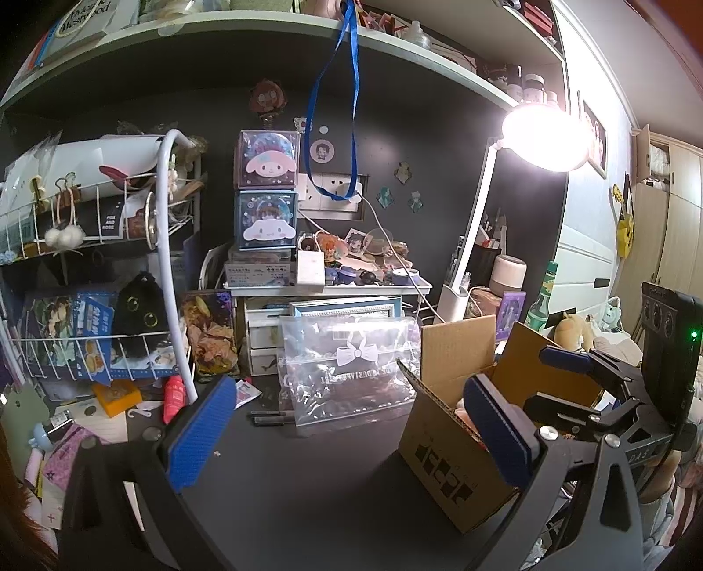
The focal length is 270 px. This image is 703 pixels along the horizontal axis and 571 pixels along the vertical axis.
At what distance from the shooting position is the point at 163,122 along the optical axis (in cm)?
35.3

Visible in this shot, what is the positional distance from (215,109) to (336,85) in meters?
0.239

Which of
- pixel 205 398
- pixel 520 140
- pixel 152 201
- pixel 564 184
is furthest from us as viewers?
pixel 564 184

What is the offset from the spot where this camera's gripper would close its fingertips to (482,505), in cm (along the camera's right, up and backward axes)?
(12.3, -15.9, -4.0)

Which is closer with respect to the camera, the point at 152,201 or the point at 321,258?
the point at 152,201

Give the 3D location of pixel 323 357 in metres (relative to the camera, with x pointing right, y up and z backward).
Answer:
(-0.037, -0.085, -0.373)

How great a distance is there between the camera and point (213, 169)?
0.421 meters

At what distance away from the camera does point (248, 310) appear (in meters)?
0.378

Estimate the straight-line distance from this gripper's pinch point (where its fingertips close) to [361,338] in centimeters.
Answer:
27.4

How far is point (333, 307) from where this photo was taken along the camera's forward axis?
1.348 feet

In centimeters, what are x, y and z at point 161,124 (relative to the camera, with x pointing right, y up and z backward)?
(-37.2, 34.1, -35.2)

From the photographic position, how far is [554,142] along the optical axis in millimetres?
291

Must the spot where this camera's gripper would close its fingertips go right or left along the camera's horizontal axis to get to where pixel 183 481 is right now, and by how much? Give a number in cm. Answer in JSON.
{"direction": "left", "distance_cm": 5.1}

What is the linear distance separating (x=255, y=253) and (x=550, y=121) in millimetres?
496

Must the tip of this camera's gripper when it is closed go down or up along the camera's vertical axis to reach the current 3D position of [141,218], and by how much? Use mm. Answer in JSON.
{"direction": "up", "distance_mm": 117}

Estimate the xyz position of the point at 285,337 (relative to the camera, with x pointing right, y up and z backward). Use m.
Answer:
(-0.091, -0.058, -0.368)

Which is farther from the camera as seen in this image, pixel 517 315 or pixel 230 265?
pixel 517 315

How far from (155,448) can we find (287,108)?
1.841ft

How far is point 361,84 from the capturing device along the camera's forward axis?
36.8 centimetres

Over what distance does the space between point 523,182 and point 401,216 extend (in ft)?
1.228

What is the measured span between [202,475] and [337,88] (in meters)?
0.636

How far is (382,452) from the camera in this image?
0.310m

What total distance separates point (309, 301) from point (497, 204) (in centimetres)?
60.7

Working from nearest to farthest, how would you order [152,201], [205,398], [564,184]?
[205,398] < [152,201] < [564,184]

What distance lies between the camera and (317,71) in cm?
32.1

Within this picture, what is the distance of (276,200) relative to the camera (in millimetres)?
359

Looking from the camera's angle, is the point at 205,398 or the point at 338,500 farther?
the point at 338,500
